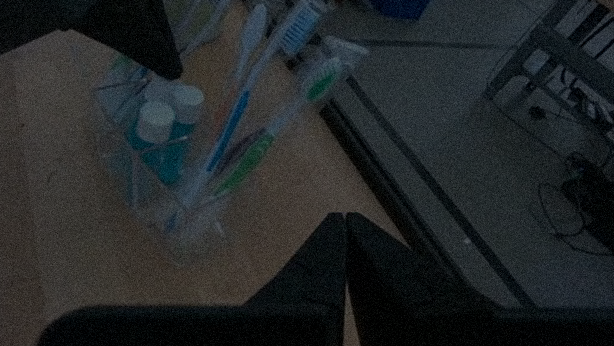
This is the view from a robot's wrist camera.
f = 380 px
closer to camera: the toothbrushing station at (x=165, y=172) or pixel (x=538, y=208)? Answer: The toothbrushing station at (x=165, y=172)
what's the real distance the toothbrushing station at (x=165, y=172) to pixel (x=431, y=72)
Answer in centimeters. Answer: 255 cm
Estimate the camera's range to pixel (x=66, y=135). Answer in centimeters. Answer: 33 cm
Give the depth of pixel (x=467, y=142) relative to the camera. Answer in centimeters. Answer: 214 cm
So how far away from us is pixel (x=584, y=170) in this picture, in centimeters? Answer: 229 cm
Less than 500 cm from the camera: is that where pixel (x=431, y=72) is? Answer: Yes
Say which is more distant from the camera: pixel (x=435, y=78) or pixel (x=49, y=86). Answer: Pixel (x=435, y=78)
